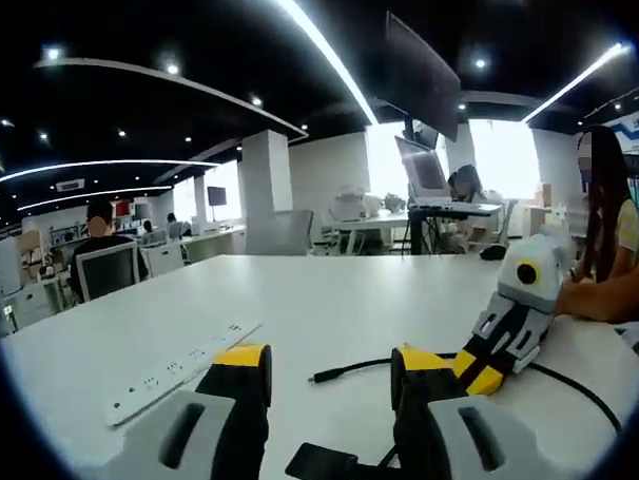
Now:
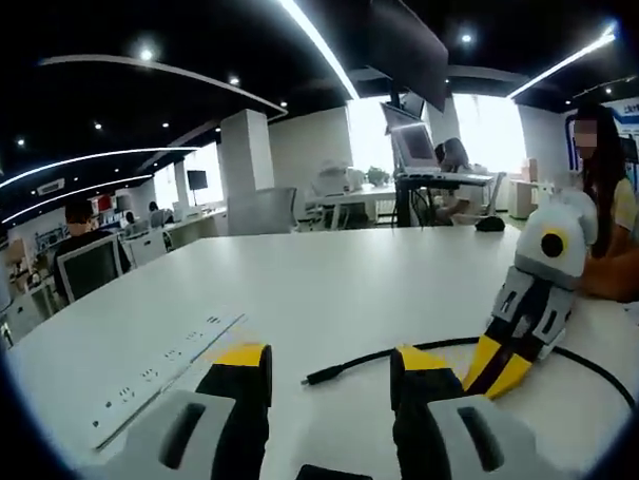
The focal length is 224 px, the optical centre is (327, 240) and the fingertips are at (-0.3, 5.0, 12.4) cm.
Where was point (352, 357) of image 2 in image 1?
[355, 362]
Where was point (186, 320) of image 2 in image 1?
[204, 327]
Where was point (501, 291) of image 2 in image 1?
[483, 313]
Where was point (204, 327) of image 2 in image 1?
[226, 333]
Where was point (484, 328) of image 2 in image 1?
[465, 344]
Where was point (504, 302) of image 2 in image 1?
[484, 322]
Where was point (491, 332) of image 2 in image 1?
[470, 347]
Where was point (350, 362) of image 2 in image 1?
[354, 365]
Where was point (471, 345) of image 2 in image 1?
[451, 359]
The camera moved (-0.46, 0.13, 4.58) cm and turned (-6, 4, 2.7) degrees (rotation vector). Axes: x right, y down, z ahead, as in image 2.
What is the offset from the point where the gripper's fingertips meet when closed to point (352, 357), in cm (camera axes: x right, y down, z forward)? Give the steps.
Match in image 1: (355, 362)
Lens distortion: too large to triangulate
Depth by eye ≈ 19.3 cm
Right of the camera ≈ 2.5 cm
Down from the camera ≈ 11.1 cm
From the fingertips = (right, down, depth) - fingertips = (2.5, 11.1, 19.3) - (-0.3, 5.0, 12.4) = (2.8, 6.1, 6.9) cm
Between the fingers? no
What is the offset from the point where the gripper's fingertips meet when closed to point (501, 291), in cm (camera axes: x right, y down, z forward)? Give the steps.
Match in image 1: (483, 313)
Lens distortion: too large to triangulate
Depth by eye ≈ 15.4 cm
Right of the camera ≈ 15.9 cm
Down from the camera ≈ 4.6 cm
From the fingertips = (right, down, depth) - fingertips = (15.9, 4.6, 15.4) - (-0.3, 5.0, 12.4) = (16.2, -0.4, 3.0) cm
Between the fingers? no
